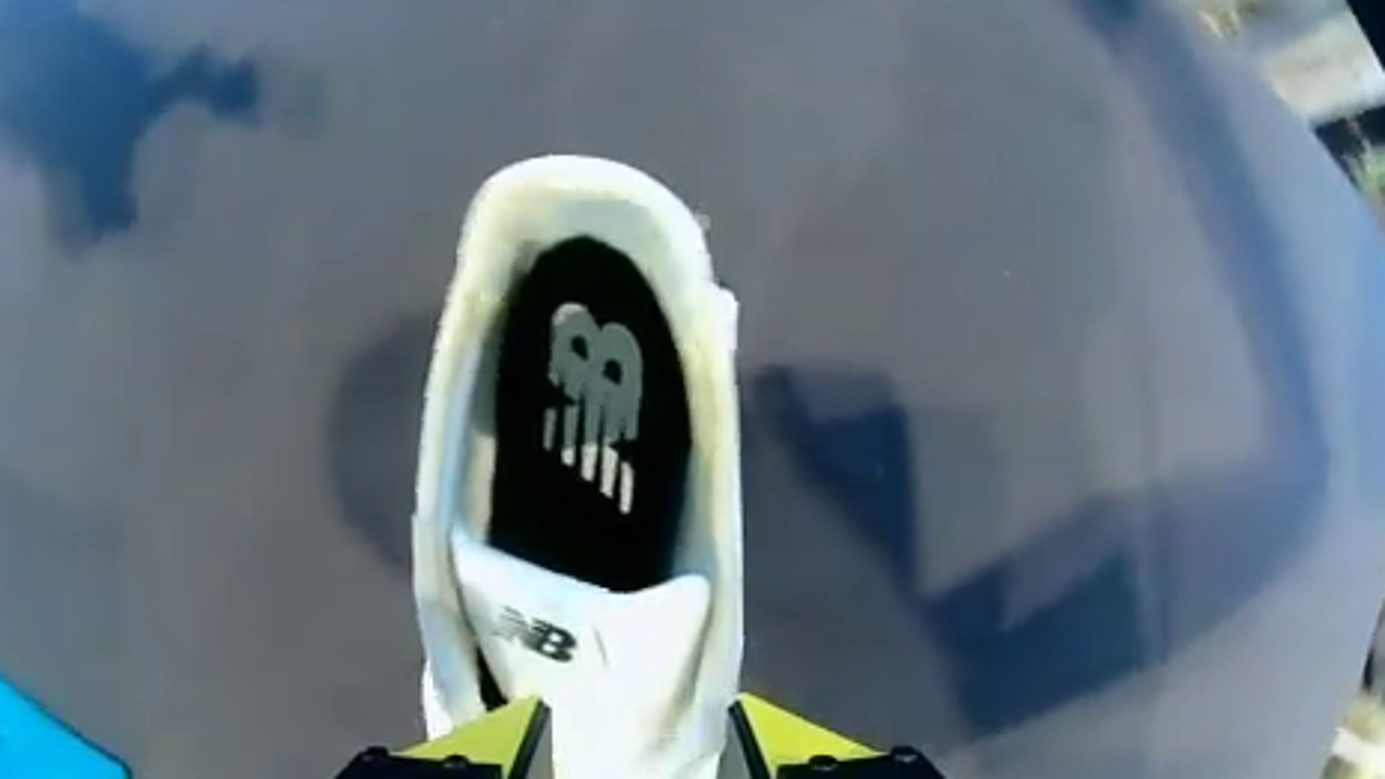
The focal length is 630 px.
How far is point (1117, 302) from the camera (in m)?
0.23
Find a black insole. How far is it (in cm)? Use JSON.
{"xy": [592, 392], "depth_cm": 18.5}
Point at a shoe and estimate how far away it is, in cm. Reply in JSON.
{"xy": [577, 467], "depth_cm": 18.8}
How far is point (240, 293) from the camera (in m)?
0.22
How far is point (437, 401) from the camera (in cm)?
14.4
